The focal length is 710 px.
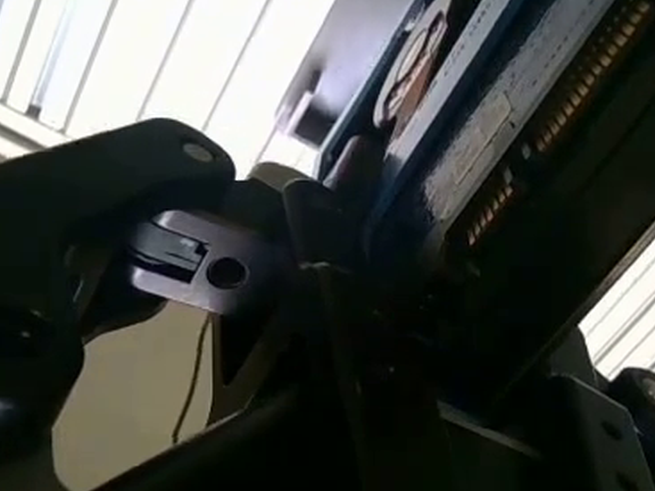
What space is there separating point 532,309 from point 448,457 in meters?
0.03

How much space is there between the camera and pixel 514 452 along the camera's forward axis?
93 mm

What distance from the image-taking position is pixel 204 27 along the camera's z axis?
17.13 inches

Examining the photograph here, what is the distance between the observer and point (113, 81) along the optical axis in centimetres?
45.9

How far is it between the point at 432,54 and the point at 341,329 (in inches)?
3.22

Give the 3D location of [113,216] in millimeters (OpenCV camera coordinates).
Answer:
(-27, -4, 94)

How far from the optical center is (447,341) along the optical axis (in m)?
0.10

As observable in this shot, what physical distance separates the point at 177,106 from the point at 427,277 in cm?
38.8

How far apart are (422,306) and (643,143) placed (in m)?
0.04

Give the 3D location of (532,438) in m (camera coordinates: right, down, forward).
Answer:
(0.029, 0.028, 0.099)

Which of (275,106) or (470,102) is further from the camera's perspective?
(275,106)

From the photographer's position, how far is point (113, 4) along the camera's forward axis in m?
0.43

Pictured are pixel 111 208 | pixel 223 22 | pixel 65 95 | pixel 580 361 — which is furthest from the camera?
pixel 65 95

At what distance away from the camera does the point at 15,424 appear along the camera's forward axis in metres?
0.07

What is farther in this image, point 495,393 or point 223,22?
point 223,22

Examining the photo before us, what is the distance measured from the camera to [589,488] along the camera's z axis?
81mm

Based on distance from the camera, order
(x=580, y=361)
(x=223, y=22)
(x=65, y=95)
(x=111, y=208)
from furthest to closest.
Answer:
(x=65, y=95) → (x=223, y=22) → (x=580, y=361) → (x=111, y=208)

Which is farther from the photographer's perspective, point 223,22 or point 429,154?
point 223,22

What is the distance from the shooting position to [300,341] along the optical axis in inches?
3.69

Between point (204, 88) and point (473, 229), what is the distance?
0.38 metres

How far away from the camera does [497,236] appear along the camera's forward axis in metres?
0.10

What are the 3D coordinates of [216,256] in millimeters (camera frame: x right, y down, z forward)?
(-16, 2, 107)

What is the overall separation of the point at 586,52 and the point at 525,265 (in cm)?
2.9
